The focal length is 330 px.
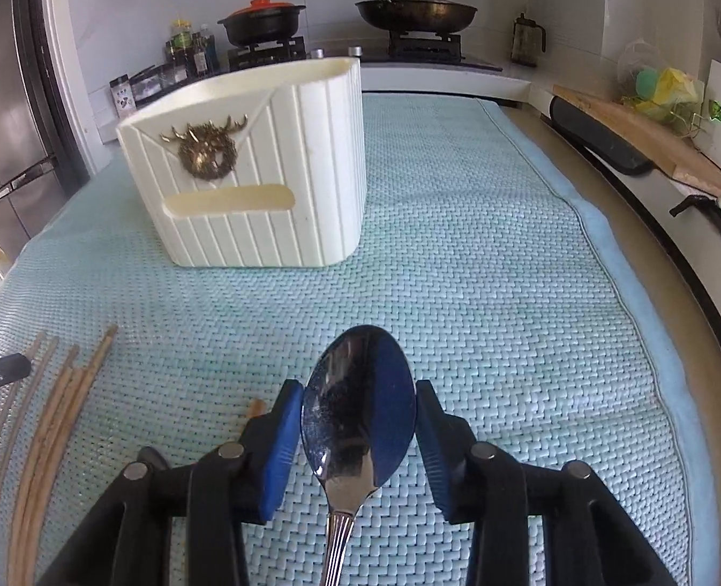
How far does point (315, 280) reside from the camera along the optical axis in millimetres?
223

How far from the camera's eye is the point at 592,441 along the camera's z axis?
13.0 cm

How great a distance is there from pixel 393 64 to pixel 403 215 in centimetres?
51.2

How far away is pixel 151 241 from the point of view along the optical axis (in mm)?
272

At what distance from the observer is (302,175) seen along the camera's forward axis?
17.3 centimetres

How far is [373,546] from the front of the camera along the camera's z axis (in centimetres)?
11.0

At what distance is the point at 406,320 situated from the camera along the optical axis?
19.3 cm

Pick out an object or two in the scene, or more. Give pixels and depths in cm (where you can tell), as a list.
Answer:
- spoon bowl (359,406): 9.6 cm
- cutting board (645,133)
- worktop mat (495,262): 22.7 cm

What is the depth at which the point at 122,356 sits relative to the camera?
180mm

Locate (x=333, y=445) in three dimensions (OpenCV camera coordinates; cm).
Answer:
(-0.8, 4.6, 9.2)

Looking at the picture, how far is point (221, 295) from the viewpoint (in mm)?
215

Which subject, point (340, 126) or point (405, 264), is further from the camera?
point (405, 264)

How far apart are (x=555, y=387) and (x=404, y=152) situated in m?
0.30

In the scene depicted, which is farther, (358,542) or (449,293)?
(449,293)

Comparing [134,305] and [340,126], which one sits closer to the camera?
[340,126]

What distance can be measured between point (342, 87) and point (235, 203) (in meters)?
0.10

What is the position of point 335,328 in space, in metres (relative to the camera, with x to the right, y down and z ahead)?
(-0.015, 0.020, 0.192)

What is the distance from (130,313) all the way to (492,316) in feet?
0.85
